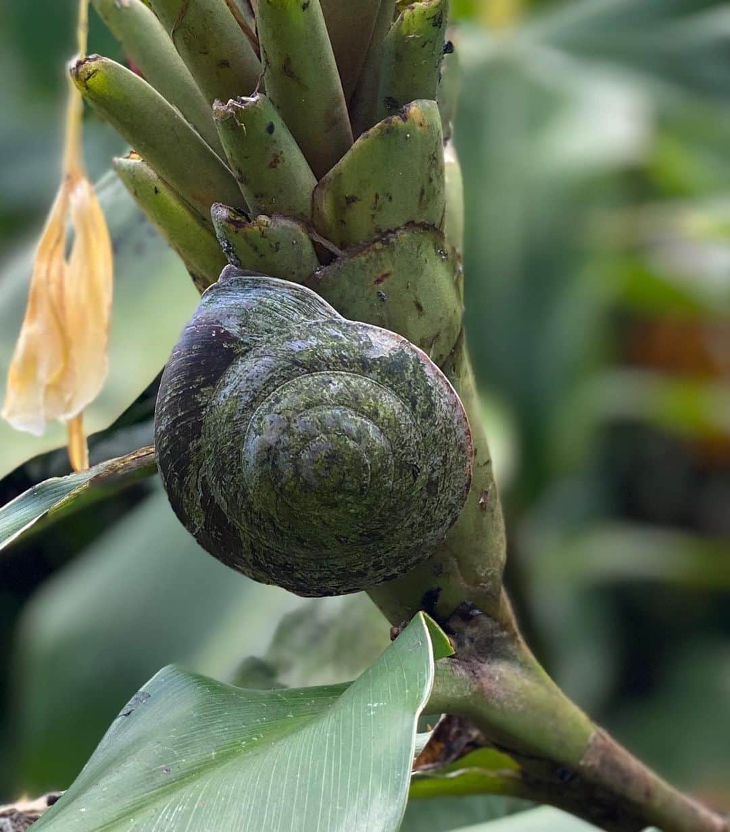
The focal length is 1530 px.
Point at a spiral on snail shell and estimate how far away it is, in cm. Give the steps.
Position in the image: (307, 439)
Edges: (185, 330), (432, 551)
Apparent size = sqrt((432 - 185)**2 + (551 - 330)**2) = 331 px
True size ~ 5.5 cm
Depth = focal length * true size / apparent size = 1530 * 5.5 / 331 = 25.4 cm
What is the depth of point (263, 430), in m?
0.25
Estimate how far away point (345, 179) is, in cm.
25.1
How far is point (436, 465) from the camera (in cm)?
25.3
